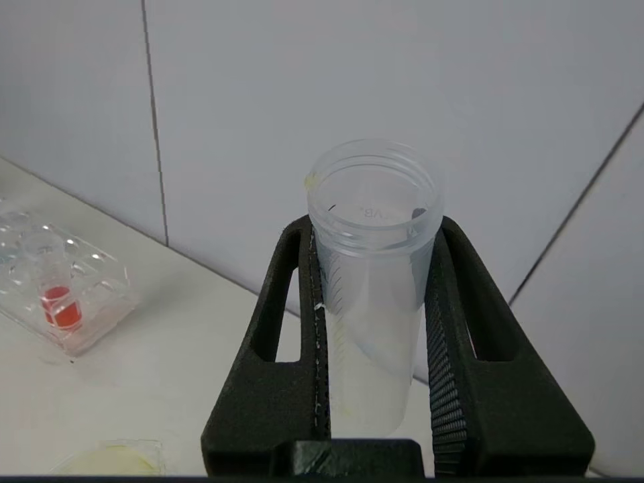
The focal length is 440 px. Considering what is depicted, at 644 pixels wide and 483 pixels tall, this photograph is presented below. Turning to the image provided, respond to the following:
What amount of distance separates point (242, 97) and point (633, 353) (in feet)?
1.31

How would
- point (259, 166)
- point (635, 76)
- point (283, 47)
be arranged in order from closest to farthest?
point (635, 76), point (283, 47), point (259, 166)

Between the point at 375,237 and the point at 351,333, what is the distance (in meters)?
0.05

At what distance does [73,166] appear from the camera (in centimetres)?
58.2

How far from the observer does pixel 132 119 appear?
0.48 metres

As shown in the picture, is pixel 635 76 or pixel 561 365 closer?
pixel 635 76

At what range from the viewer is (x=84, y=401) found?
15.99 inches

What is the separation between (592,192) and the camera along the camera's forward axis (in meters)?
0.30

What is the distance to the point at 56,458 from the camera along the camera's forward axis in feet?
1.20

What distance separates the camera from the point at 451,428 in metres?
0.11

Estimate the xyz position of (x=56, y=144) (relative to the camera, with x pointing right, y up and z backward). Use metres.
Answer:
(-0.342, 0.125, -0.572)

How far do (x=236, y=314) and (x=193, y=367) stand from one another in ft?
0.27

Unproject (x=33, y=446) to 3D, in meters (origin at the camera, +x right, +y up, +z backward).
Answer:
(-0.243, -0.173, -0.370)

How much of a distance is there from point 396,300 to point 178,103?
36.3cm

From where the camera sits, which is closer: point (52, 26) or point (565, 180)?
point (565, 180)

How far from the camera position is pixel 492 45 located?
281 mm

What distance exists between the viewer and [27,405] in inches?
15.56

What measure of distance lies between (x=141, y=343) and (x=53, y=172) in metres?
0.31

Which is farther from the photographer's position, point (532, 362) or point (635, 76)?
point (635, 76)

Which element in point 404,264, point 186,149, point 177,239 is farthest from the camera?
point 177,239

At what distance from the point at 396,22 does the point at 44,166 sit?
1.769 ft

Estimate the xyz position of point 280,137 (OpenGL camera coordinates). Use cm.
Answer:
(-3.7, 9.5, -40.1)

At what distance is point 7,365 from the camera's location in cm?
41.9
